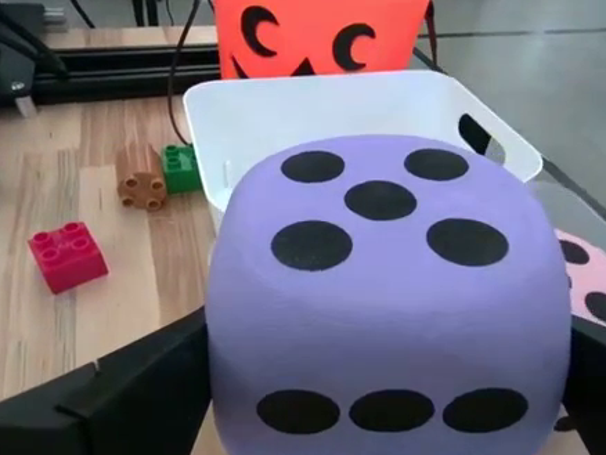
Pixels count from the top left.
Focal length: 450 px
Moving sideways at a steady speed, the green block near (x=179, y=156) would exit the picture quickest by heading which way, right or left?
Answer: Left
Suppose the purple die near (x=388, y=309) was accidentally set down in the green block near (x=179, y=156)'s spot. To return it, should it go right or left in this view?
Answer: Right
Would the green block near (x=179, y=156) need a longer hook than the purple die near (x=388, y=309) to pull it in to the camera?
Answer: Yes
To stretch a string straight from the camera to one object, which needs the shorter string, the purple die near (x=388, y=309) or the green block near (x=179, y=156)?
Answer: The purple die
